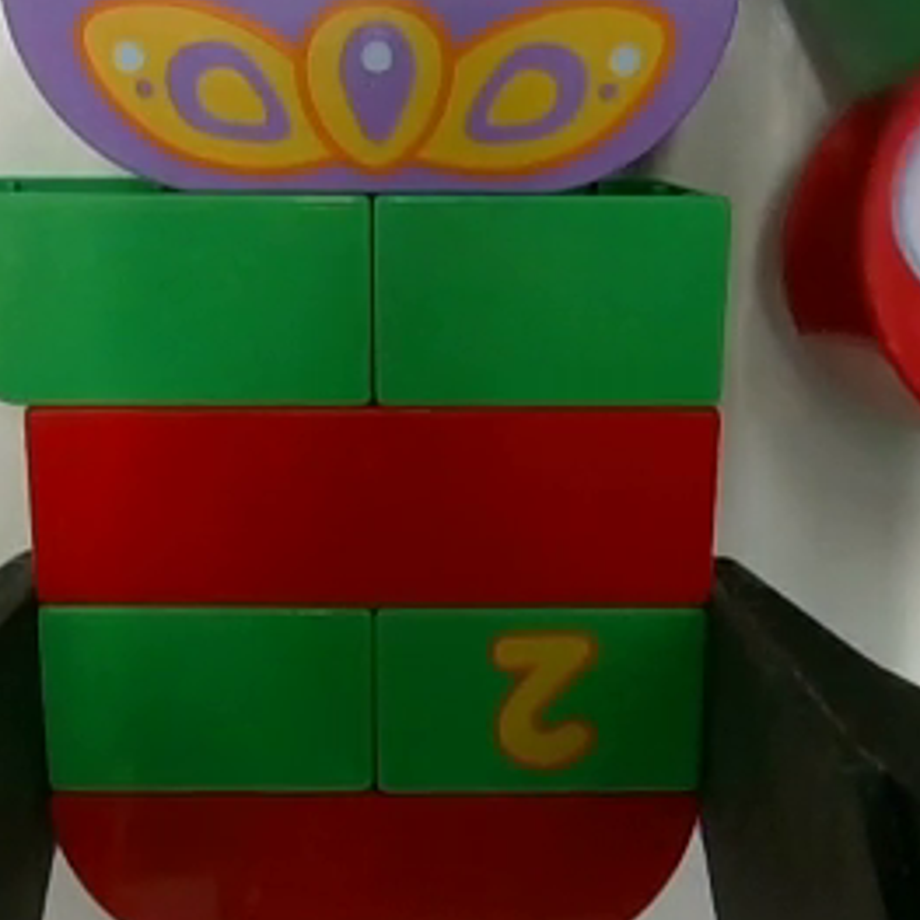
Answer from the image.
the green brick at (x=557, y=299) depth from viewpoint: 4.7 inches
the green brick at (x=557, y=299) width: 0.7 inches
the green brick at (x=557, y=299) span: 1.2 inches
